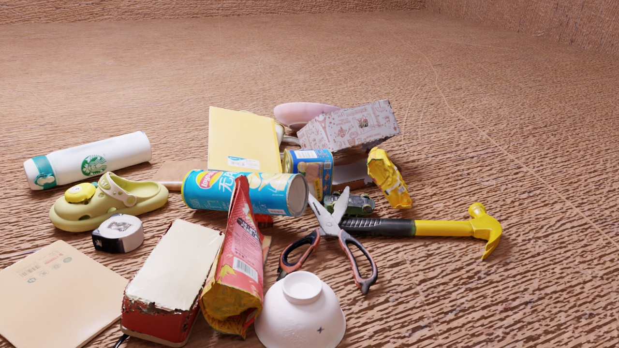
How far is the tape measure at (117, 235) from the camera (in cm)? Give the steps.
Edge pixels: (91, 234), (143, 234)
Physical span across the view ≈ 8.2 cm
Span in pixels = 143 − 91 = 52 px
Focal length ≈ 440 px
Distance = focal length × physical span ÷ span in pixels = 440 × 8.2 ÷ 52 = 69.4 cm
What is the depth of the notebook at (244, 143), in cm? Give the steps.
Edge pixels: (208, 140), (277, 140)
Physical span across the view ≈ 14.0 cm
Span in pixels = 277 − 208 = 69 px
Distance = focal length × physical span ÷ span in pixels = 440 × 14.0 ÷ 69 = 89.3 cm
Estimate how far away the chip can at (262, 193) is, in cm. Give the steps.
Edge pixels: (180, 190), (308, 196)
Physical span across the view ≈ 21.2 cm
Span in pixels = √((308 − 180)² + (196 − 190)²) = 128 px
Distance = focal length × physical span ÷ span in pixels = 440 × 21.2 ÷ 128 = 72.9 cm
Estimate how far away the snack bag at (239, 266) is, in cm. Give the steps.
Edge pixels: (248, 183), (208, 324)
Physical span across the view ≈ 19.8 cm
Span in pixels = √((248 − 208)² + (324 − 183)²) = 147 px
Distance = focal length × physical span ÷ span in pixels = 440 × 19.8 ÷ 147 = 59.3 cm
